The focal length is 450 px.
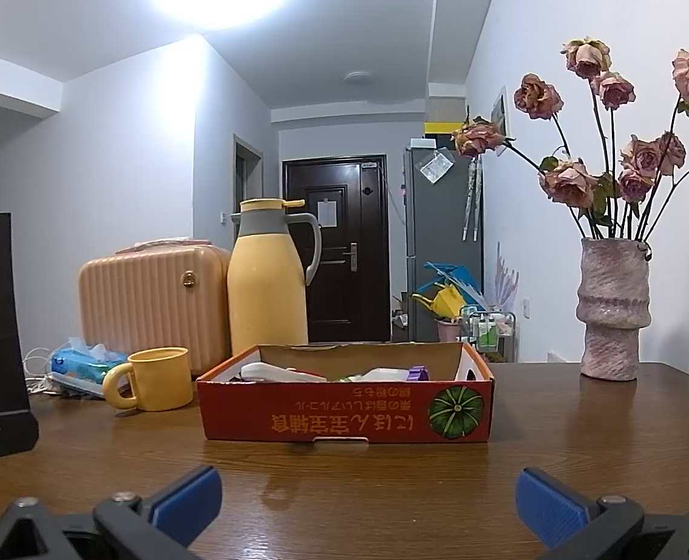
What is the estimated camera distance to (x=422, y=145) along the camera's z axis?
3.28 meters

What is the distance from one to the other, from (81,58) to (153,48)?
0.61 m

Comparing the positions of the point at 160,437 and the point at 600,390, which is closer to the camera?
the point at 160,437

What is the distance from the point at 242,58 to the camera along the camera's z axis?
11.532ft

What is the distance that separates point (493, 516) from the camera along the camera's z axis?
11.87 inches

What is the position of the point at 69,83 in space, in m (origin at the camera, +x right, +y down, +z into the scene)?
(-2.362, -1.822, 3.133)

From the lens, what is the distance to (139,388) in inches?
23.67

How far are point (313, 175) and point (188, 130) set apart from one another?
2282 millimetres

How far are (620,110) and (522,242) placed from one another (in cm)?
121.4

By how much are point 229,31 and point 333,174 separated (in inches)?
91.95

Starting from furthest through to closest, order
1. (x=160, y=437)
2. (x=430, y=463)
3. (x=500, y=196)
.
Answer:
(x=500, y=196)
(x=160, y=437)
(x=430, y=463)

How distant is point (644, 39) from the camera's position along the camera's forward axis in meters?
0.78

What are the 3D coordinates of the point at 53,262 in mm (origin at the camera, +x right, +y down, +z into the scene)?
(-2374, -251, 3152)

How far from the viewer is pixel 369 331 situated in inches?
200.29

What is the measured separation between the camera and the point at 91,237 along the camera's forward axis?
309.5cm

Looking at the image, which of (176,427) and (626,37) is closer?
(176,427)

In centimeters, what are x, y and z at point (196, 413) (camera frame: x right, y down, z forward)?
(-20.8, 17.9, 58.7)

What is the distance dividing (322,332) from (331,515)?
15.885 ft

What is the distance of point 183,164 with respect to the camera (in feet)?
9.85

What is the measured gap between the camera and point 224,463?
424 millimetres

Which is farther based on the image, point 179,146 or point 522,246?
point 179,146

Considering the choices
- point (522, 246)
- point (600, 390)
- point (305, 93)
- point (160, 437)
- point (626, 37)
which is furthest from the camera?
point (305, 93)

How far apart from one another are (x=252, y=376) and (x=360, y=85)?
4420 millimetres
